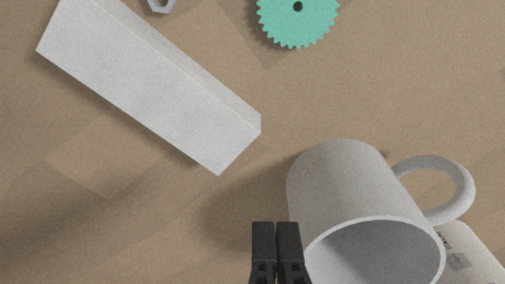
[INFO] camera range to the block (millimetres): 184
[INFO] the mug side relative to gripper (left/right): right
[INFO] point (144, 82) vs point (453, 252) gripper proximity: point (144, 82)
[INFO] the gear L/R of the gripper: right
[INFO] the block offset left or right of the gripper (millimetres): 73 left
[INFO] fingertip-to-point (99, 59) distance (millimetres): 144
[INFO] forward reach from the fingertips to the mug (millimetres): 46
